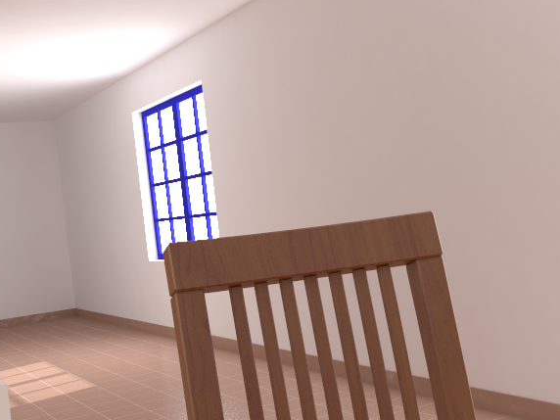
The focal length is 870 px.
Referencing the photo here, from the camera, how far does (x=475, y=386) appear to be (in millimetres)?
4275

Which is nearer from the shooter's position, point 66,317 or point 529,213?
point 529,213

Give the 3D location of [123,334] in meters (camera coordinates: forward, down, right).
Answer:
(8.59, 1.24, -1.55)

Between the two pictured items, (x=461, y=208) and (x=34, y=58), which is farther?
(x=34, y=58)

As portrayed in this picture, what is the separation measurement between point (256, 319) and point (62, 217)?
529 centimetres

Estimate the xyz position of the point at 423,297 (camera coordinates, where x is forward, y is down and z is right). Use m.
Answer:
(1.04, 0.10, 0.17)

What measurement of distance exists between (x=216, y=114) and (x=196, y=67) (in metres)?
0.50

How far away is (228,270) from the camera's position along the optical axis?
978 millimetres

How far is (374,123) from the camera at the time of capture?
4.80 metres

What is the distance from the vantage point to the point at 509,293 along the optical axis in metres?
4.00

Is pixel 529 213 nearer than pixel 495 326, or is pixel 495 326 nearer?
pixel 529 213

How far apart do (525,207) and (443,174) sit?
56 cm

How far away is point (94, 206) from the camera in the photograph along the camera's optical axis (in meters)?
9.74

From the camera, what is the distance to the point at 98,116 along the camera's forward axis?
9260 mm

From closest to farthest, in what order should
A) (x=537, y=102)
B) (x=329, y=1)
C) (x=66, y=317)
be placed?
(x=537, y=102), (x=329, y=1), (x=66, y=317)

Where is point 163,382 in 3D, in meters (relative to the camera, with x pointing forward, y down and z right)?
(5.82, 1.16, -0.79)

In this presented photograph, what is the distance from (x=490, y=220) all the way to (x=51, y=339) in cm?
595

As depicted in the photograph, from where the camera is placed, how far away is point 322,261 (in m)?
1.02

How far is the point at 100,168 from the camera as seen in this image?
9398 mm

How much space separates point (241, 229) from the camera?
6.43m

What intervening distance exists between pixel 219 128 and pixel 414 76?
242 centimetres

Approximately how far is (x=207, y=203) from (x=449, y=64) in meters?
3.40

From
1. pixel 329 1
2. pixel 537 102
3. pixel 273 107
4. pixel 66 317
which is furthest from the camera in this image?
pixel 66 317
